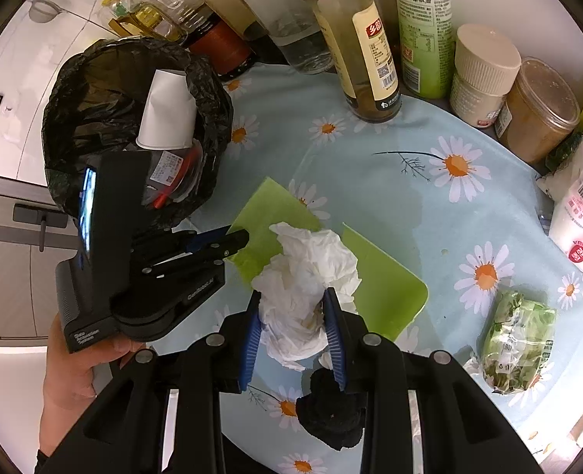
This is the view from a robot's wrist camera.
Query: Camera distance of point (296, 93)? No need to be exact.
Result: 24 centimetres
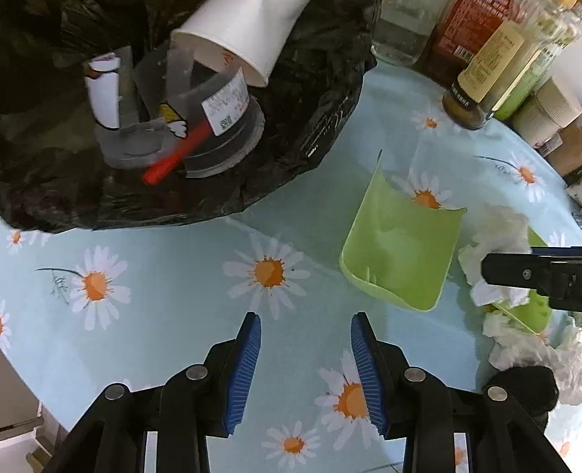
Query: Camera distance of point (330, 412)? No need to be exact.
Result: 16 centimetres
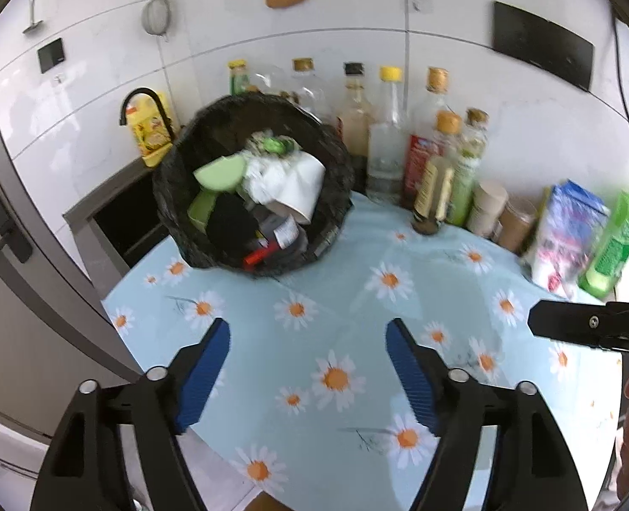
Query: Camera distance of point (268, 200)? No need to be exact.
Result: 33 centimetres
